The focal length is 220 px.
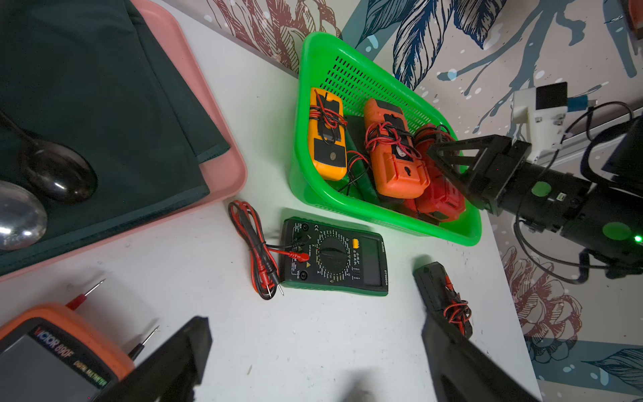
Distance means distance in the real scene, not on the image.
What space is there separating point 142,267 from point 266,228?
0.416 ft

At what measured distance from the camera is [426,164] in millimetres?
395

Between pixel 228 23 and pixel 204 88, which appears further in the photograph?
pixel 228 23

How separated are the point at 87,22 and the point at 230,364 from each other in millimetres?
364

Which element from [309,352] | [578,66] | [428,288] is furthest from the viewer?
[578,66]

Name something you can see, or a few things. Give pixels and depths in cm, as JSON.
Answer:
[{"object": "pink tray", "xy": [222, 181], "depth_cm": 27.4}, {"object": "green multimeter", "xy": [334, 255], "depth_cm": 29.3}]

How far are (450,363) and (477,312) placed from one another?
1.726 ft

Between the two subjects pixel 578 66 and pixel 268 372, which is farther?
pixel 578 66

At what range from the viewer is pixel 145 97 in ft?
0.810

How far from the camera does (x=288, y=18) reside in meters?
0.386

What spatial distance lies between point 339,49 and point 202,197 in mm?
282

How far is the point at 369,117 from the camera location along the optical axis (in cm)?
37.3

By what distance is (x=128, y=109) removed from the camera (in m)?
0.237

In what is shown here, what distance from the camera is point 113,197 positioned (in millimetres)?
210

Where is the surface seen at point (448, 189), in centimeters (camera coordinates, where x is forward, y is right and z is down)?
(37.4, 21.8, -1.1)

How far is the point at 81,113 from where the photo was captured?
0.215m

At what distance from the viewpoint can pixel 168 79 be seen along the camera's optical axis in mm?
272

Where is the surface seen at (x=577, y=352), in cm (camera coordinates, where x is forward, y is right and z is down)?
(51.9, 59.9, 33.7)
